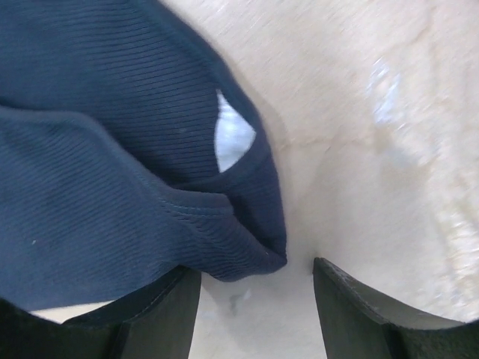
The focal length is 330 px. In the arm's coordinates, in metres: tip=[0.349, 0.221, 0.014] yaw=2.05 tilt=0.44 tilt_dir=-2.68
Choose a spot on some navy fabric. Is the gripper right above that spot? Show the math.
Navy fabric: at (69, 70)
Going straight down, the gripper lands at: (256, 263)
Gap right in the image ≈ -0.073 m
Gap up in the image ≈ 0.083 m
Image right, in the arm's axes = (cos(yaw), sin(yaw)) = (cos(2.05), sin(2.05)) = (-0.461, 0.887)
Image up, in the arm's axes = (-sin(yaw), cos(yaw)) = (-0.887, -0.461)
Move = gap right · image right + gap up · image up = -0.073 · (-0.461, 0.887) + 0.083 · (-0.887, -0.461) = (-0.040, -0.103) m
Target = tip + move = (0.349, 0.221) + (-0.040, -0.103) = (0.309, 0.118) m
Distance to move = √((-0.040)² + (-0.103)²) = 0.110 m
Lined up (within 0.02 m)? 0.110 ≥ 0.02, so no
